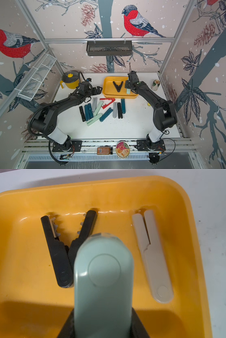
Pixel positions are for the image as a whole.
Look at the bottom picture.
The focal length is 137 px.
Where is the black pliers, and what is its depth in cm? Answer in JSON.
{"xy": [59, 254], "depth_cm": 24.4}
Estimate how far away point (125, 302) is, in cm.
7.2
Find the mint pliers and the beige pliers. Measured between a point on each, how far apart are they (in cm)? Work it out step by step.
Mint pliers: at (103, 285), depth ≈ 7.2 cm
Beige pliers: at (154, 255), depth ≈ 21.8 cm
Offset across the image ≈ 8.2 cm
Depth offset = 21.8 - 7.2 = 14.6 cm
Distance = √(offset across the image² + depth offset²) = √(8.2² + 14.6²) = 16.7 cm
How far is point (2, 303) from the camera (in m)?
0.265
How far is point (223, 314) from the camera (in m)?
0.206
